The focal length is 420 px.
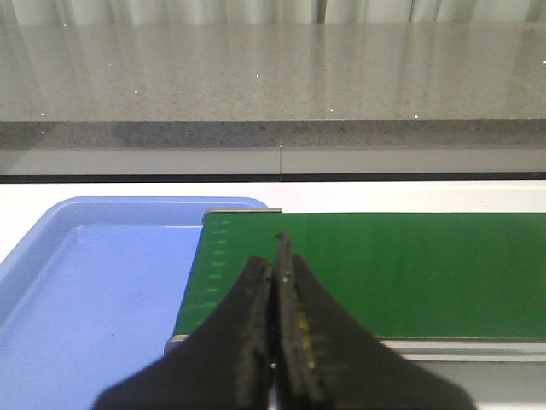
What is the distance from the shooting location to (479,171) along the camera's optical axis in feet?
1.911

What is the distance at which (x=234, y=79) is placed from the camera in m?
0.702

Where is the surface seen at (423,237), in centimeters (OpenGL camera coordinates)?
(13.5, -4.7, -37.8)

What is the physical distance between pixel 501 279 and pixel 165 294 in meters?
0.301

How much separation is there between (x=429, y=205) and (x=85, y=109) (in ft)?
1.589

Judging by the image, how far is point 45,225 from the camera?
465 millimetres

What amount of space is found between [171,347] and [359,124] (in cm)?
36.9

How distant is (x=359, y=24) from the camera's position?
1070mm

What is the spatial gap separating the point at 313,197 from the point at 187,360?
0.499 meters

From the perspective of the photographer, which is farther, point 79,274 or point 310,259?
point 79,274

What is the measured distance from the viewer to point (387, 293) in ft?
1.060

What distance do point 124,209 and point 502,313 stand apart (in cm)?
40.2

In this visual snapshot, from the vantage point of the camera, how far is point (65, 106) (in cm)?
59.8

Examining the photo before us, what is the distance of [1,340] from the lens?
37.1 cm

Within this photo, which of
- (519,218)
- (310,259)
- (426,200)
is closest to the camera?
(310,259)

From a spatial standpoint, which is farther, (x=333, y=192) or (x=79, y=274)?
(x=333, y=192)

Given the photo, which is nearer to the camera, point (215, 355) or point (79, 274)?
point (215, 355)

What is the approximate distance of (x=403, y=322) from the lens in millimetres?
300

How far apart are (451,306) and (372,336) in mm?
269

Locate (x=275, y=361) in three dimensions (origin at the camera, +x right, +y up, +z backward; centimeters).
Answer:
(0.0, -3.8, -9.2)

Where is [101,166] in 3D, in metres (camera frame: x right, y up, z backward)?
(-0.241, 0.028, -0.591)

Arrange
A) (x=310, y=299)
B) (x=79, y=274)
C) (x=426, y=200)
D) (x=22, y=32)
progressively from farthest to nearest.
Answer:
(x=22, y=32) > (x=426, y=200) > (x=79, y=274) > (x=310, y=299)

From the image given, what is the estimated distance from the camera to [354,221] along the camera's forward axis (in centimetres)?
40.2
